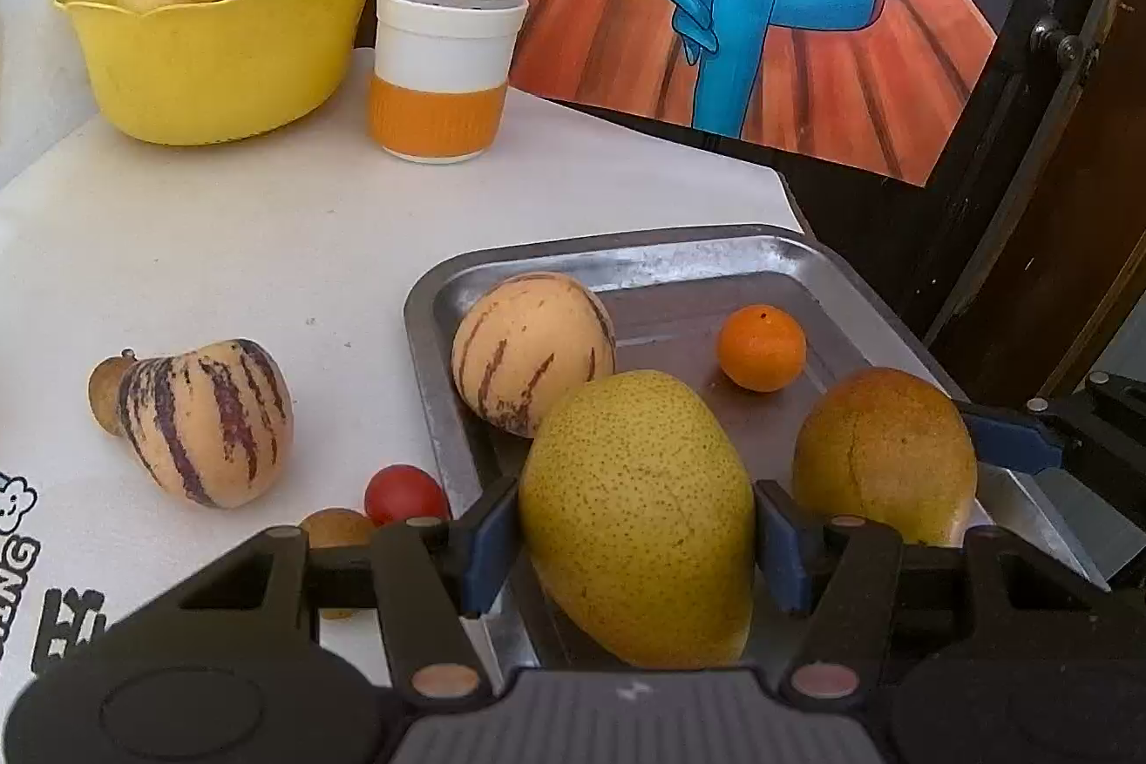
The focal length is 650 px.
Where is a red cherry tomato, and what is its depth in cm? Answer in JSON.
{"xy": [405, 496], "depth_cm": 15.8}
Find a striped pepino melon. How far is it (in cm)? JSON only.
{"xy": [207, 427], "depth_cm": 13.2}
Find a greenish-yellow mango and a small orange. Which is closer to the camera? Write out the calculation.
Greenish-yellow mango: pixel (638, 517), depth ≈ 11.7 cm
Small orange: pixel (760, 348), depth ≈ 23.0 cm
Depths: 11.7 < 23.0
Closer to the camera: greenish-yellow mango
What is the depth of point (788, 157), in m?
0.754
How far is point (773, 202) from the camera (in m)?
0.409
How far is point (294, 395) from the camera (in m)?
0.194
